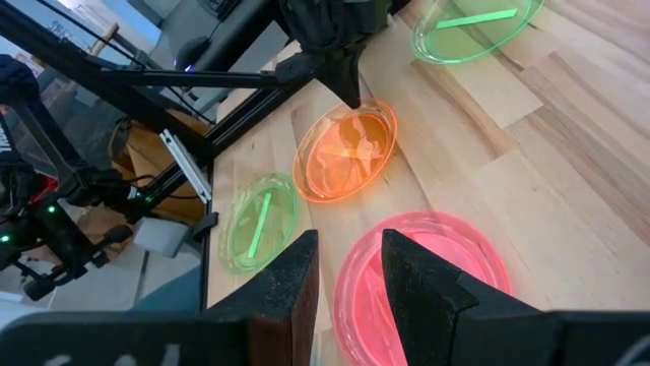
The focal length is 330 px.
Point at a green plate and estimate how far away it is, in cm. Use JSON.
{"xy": [262, 212], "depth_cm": 48.1}
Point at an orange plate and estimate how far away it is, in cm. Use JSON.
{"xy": [348, 141], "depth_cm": 43.9}
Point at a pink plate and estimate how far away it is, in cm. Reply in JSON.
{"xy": [364, 323], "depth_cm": 30.3}
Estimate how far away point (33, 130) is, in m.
0.59
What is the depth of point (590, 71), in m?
0.29
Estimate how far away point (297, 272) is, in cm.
7.3
